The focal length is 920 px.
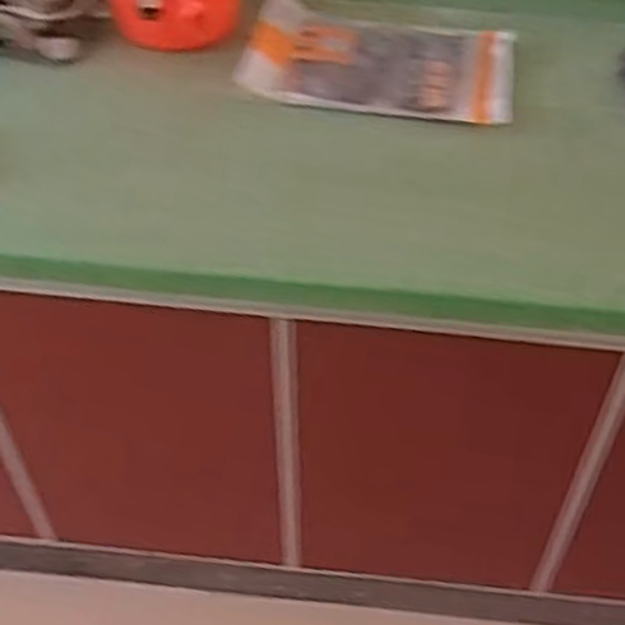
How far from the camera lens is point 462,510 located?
4.672 ft

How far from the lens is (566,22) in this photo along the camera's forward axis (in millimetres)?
1240

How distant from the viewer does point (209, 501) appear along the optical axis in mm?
1308

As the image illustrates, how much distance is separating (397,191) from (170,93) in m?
0.298

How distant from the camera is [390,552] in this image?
1.458m

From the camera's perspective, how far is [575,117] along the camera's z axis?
42.85 inches

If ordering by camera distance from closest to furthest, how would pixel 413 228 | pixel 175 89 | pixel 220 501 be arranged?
1. pixel 413 228
2. pixel 175 89
3. pixel 220 501

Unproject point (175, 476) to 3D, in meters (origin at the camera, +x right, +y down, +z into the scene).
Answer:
(-0.188, 0.227, 1.273)

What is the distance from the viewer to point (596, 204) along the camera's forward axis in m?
0.934

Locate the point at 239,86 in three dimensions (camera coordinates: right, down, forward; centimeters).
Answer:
(-8.3, -26.0, 109.4)

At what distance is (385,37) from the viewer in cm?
114.3

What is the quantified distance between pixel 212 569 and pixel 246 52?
779 millimetres

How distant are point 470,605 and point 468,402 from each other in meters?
0.331

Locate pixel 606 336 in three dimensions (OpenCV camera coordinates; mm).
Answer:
(296, 24, 910)

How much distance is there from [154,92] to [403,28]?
13.02 inches

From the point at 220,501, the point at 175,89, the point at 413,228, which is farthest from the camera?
the point at 220,501

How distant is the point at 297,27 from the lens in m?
1.158

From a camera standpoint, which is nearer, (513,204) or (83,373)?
(513,204)

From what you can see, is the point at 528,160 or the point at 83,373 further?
the point at 83,373

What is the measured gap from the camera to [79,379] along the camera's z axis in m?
1.158

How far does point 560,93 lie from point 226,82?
1.331 feet

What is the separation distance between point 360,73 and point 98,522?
2.352ft

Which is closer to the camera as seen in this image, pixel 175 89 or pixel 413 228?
pixel 413 228
